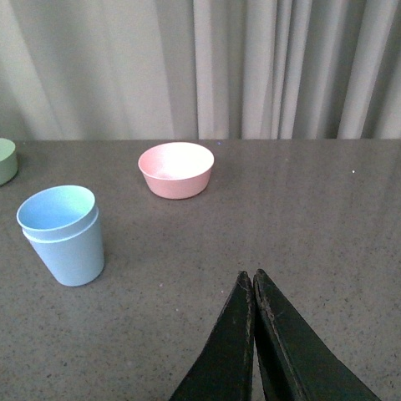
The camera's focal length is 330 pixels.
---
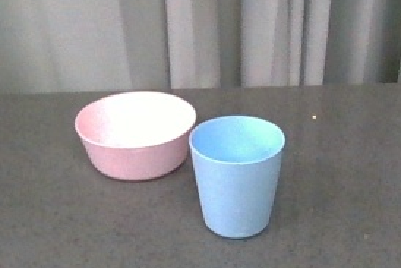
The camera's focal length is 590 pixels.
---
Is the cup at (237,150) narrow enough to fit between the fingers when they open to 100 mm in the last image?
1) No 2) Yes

2) Yes

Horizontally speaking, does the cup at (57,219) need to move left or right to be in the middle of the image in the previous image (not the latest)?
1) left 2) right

2) right

